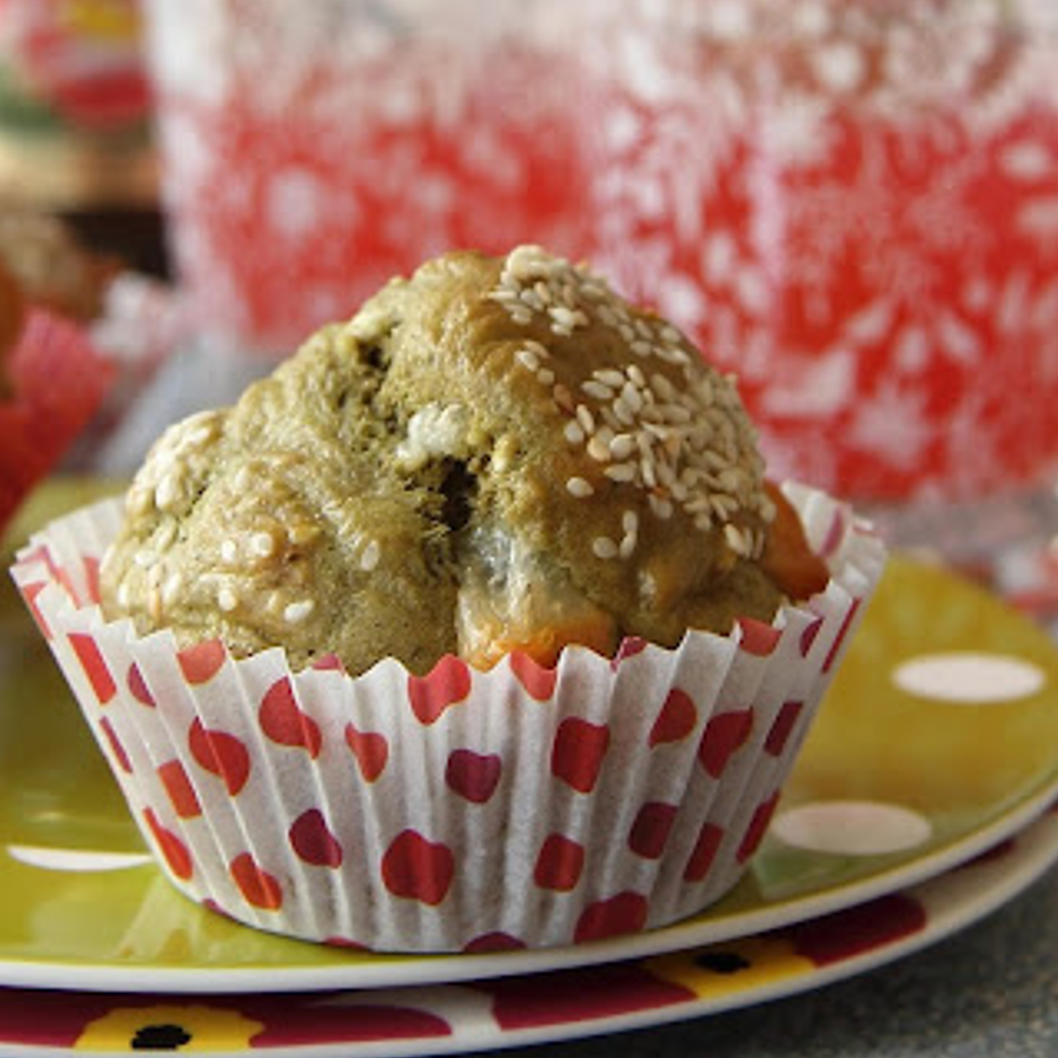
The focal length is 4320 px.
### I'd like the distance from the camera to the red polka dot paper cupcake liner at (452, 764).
About 417 mm.

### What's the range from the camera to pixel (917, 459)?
Roughly 531 mm.

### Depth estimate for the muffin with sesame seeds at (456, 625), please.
Roughly 423 mm from the viewpoint.

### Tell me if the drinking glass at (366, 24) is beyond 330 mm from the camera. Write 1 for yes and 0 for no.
1

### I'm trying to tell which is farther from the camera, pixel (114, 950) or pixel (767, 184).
I'd go with pixel (767, 184).

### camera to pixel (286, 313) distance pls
Estimated at 606 mm.

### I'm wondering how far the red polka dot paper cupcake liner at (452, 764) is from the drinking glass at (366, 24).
Roughly 192 mm in a straight line.

